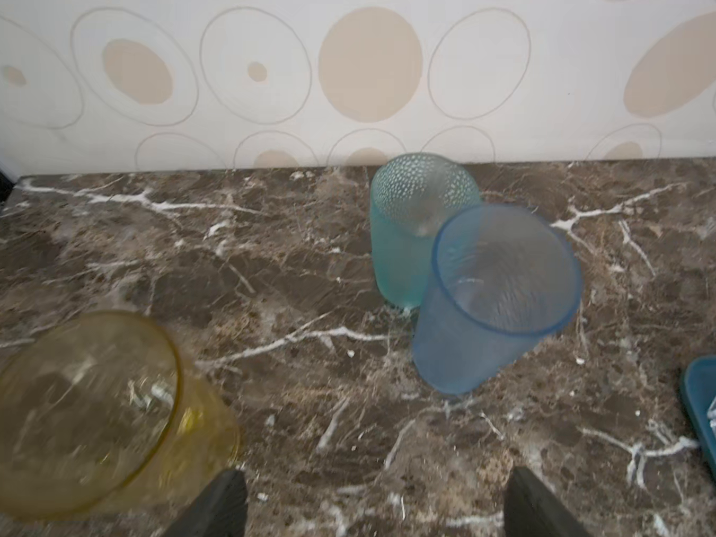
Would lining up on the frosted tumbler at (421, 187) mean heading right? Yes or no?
yes
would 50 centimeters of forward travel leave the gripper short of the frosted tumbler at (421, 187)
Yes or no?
no
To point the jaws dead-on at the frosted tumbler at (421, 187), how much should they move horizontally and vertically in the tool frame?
3.9 centimeters right, then 2.5 centimeters up
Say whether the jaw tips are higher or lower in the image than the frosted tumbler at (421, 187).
lower
